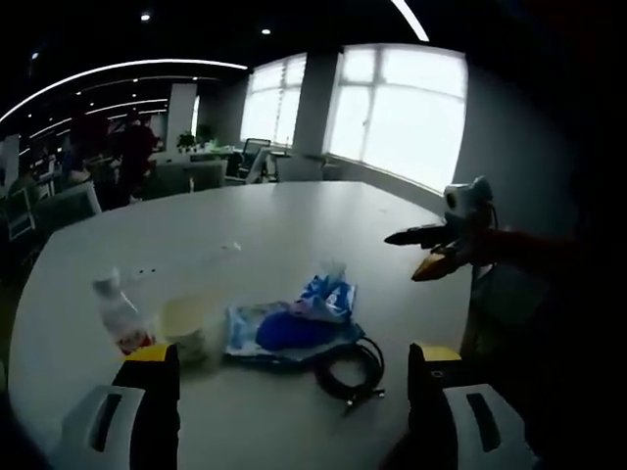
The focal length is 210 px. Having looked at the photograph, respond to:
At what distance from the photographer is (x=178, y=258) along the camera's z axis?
17.33 inches

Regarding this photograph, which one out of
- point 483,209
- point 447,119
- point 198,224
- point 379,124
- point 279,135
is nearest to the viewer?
point 483,209

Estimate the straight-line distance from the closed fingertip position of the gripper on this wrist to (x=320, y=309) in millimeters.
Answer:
224

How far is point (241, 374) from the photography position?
0.246 meters

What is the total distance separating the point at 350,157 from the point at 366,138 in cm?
38.2

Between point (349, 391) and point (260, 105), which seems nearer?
point (349, 391)

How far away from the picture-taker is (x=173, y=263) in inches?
16.61

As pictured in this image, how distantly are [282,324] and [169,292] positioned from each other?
0.245 meters

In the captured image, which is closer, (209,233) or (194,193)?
(209,233)

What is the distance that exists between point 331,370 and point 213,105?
618.2 centimetres

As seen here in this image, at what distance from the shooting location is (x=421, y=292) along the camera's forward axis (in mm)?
441

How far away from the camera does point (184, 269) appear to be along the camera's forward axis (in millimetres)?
412

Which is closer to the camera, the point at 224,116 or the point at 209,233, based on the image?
the point at 209,233

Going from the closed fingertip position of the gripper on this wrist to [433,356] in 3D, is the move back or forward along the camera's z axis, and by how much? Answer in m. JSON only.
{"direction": "back", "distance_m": 0.048}

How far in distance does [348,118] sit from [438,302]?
9.175 feet

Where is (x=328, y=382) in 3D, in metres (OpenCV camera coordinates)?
(0.030, 0.195, 0.252)

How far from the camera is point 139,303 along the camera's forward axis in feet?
1.002

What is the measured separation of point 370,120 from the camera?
221.5 centimetres

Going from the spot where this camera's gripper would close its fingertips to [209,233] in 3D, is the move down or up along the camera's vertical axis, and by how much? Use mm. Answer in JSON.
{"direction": "up", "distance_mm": 88}

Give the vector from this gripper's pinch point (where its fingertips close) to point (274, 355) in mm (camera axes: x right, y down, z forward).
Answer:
(-46, 110, 147)

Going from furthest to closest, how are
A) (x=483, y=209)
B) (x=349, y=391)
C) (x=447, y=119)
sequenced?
(x=447, y=119)
(x=349, y=391)
(x=483, y=209)

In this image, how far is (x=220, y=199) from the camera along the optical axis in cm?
79.0

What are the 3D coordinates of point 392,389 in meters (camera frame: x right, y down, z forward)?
(0.128, 0.217, 0.241)

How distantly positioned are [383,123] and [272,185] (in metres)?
1.972

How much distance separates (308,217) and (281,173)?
38.84 inches

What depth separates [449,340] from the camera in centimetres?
31.8

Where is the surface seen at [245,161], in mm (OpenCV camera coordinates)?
(-1027, -1403, 3101)
